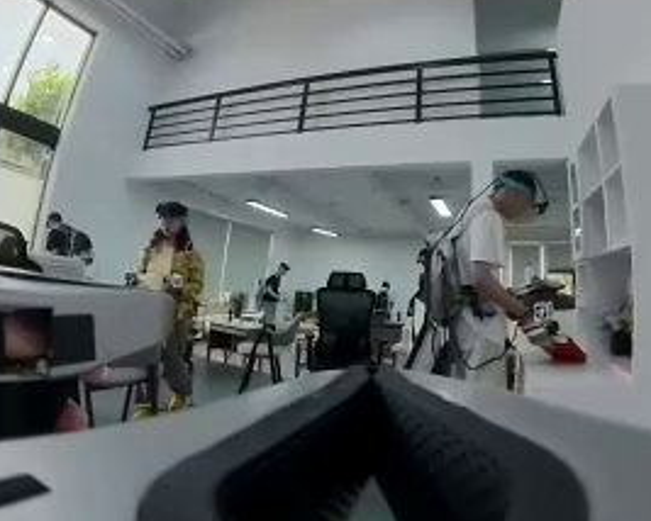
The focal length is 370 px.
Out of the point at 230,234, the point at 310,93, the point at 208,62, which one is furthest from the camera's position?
the point at 230,234

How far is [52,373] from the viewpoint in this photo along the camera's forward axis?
0.113 m

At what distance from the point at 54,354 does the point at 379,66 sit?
4652 millimetres

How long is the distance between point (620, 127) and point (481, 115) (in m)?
2.689

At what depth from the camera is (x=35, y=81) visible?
4306mm

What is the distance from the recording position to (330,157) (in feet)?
13.607

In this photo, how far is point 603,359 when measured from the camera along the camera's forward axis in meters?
1.449

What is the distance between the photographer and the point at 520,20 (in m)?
3.650

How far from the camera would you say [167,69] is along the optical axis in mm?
5841

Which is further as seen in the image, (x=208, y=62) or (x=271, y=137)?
(x=208, y=62)

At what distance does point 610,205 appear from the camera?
1.281 meters

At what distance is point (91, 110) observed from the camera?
16.237ft

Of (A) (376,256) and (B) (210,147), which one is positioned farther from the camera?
(A) (376,256)

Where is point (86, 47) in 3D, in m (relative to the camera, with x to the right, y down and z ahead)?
(-3.915, -3.173, 4.769)

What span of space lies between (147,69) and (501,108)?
569.4cm

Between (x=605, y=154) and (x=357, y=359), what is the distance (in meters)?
2.272

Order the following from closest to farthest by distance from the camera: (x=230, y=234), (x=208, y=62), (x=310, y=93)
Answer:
(x=310, y=93) < (x=208, y=62) < (x=230, y=234)

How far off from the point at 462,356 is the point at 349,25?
4538 millimetres

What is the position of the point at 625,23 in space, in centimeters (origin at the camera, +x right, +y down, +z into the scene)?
(154.6, -118.0, 126.8)

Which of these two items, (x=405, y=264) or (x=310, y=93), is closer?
(x=310, y=93)

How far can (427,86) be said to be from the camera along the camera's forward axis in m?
3.800

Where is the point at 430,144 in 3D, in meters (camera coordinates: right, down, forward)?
(1.104, -1.213, 3.637)

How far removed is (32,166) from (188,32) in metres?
3.490
